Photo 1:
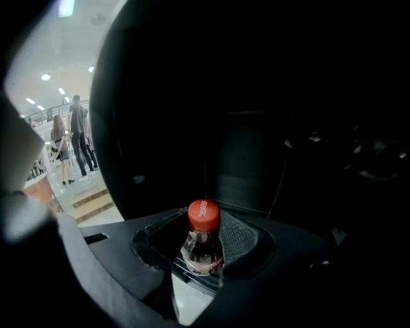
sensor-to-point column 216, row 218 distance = 9 centimeters
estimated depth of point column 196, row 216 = 9 centimeters
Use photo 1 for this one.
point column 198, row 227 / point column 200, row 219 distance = 1 centimeter
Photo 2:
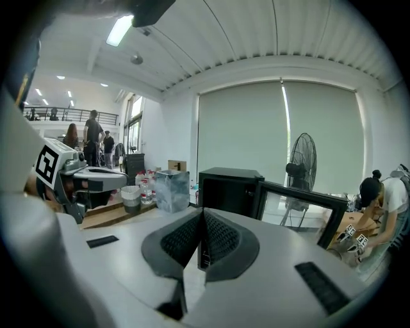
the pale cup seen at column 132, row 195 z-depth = 138 centimeters
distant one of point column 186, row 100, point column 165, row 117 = Point column 165, row 117
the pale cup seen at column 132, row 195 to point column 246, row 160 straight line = 208 centimeters
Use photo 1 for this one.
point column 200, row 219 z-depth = 9 centimeters
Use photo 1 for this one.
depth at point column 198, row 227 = 9 centimeters
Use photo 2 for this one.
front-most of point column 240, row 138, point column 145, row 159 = Point column 240, row 138
